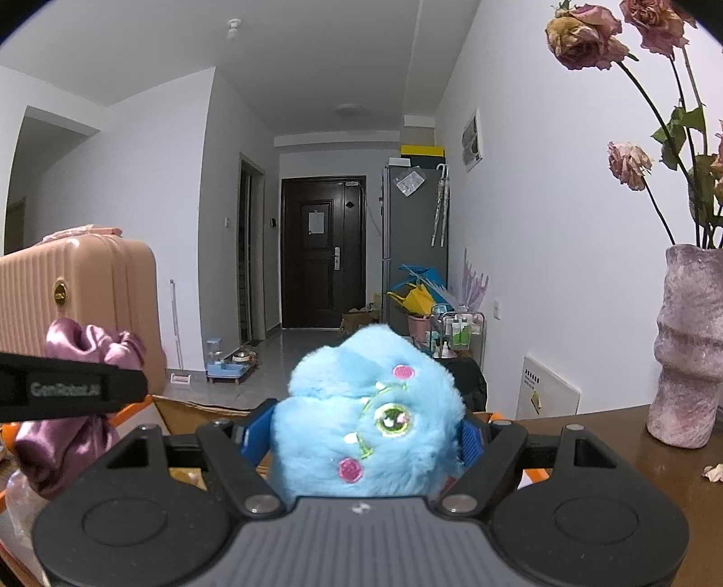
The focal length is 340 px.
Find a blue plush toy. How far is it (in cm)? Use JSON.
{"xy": [370, 418], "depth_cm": 10.8}
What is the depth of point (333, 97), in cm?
293.7
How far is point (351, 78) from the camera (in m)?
2.516
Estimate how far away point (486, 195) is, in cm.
168.4
